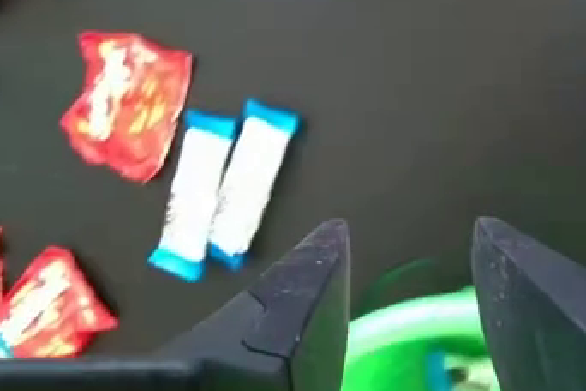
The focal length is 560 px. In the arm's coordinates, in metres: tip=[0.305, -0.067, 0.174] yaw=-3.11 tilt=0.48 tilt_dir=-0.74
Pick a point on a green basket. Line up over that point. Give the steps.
Green basket: at (406, 362)
Going straight down, the gripper lands at: (514, 172)
Offset right in the picture ≈ -0.049 m
Offset up in the picture ≈ -0.096 m
Picture right, in the arm's axes = (cos(yaw), sin(yaw)) = (cos(-3.11), sin(-3.11)) = (-1.000, -0.032)
Picture up, in the arm's axes = (-sin(yaw), cos(yaw)) = (0.032, -1.000)
Move = offset right · picture right + offset up · picture up = -0.049 · (-1.000, -0.032) + (-0.096) · (0.032, -1.000) = (0.046, 0.098) m
Target = tip + move = (0.305, -0.067) + (0.046, 0.098) = (0.351, 0.031) m
Length of the move = √(0.046² + 0.098²) = 0.108 m
Lined up before the move (within 0.02 m)? 0.108 ≥ 0.02, so no
